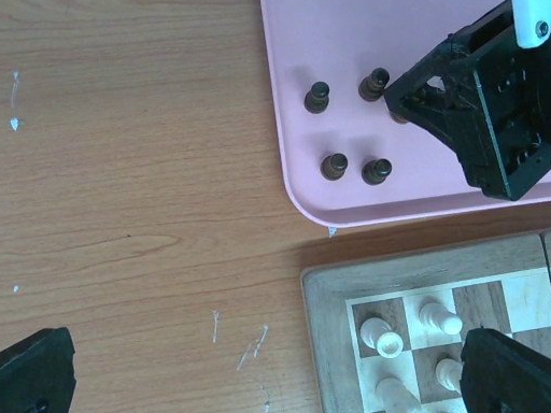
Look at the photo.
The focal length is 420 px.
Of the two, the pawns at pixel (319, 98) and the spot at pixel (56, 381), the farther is the pawns at pixel (319, 98).
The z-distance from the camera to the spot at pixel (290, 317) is 27 centimetres.
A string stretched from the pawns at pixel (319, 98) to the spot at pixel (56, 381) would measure 21 centimetres.
